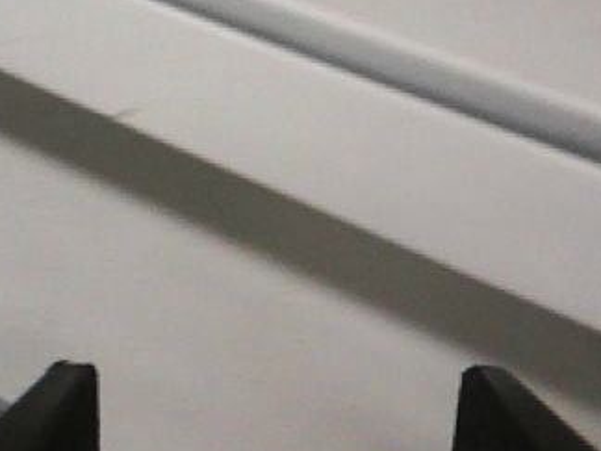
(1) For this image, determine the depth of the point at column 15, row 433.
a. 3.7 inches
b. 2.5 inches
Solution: a
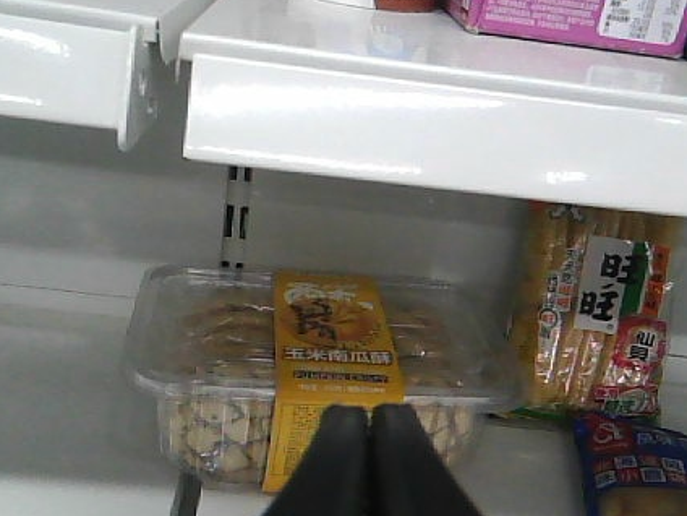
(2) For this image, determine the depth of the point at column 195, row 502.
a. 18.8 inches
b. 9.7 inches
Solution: a
